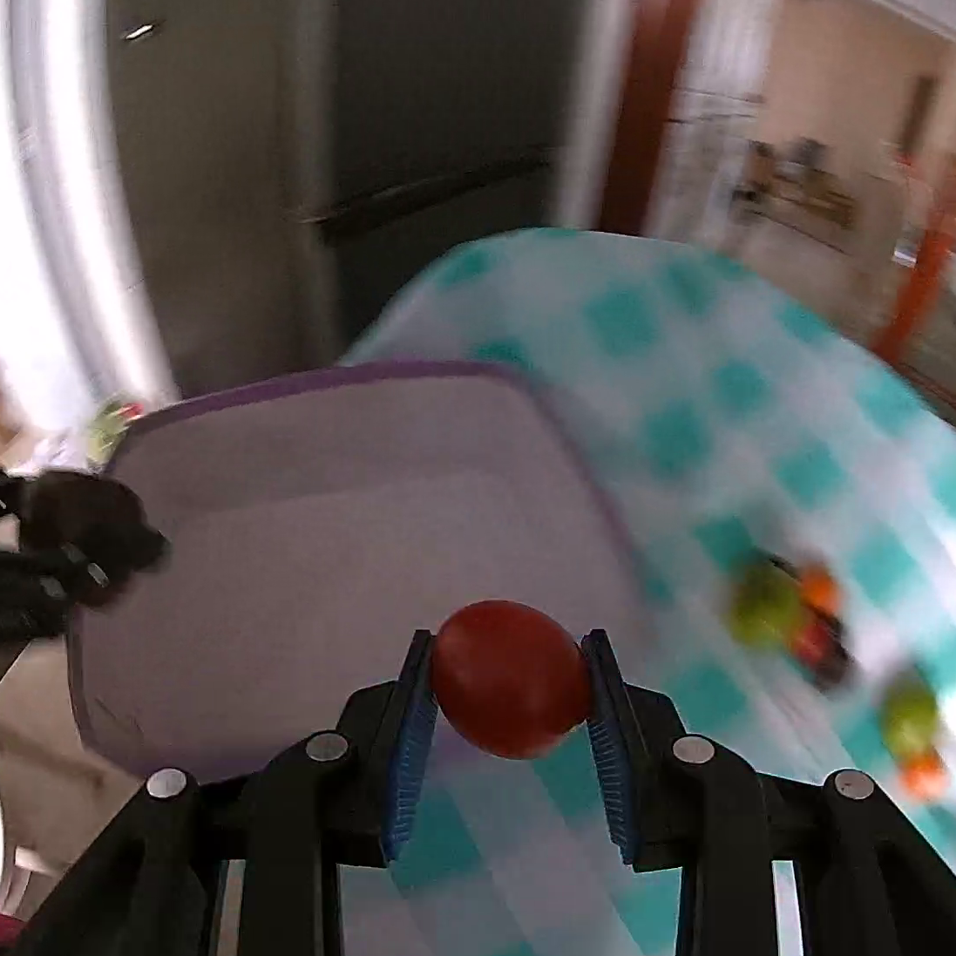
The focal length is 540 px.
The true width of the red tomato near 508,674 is 3.1 centimeters.
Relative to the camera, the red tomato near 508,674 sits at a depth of 10.2 centimeters.
